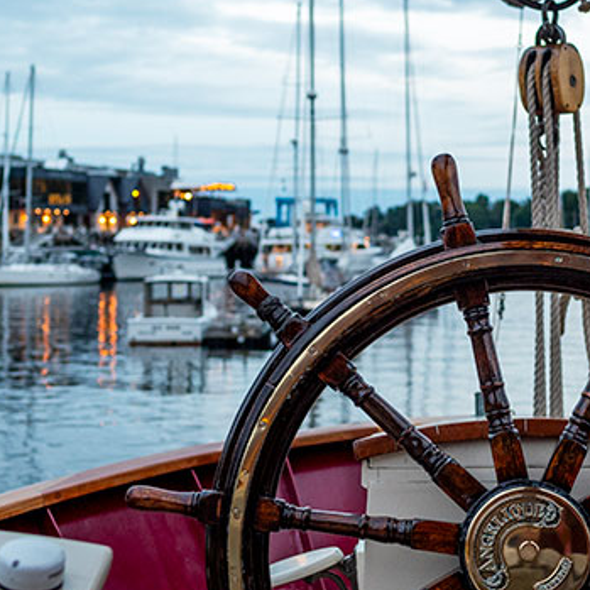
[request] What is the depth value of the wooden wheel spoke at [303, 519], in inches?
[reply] 96.1 inches
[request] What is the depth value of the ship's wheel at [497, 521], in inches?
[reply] 93.0 inches
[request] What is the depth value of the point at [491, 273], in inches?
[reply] 97.2 inches
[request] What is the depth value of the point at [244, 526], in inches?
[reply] 95.7 inches
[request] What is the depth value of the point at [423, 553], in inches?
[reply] 97.2 inches
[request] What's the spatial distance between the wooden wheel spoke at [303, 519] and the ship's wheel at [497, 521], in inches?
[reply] 11.9 inches
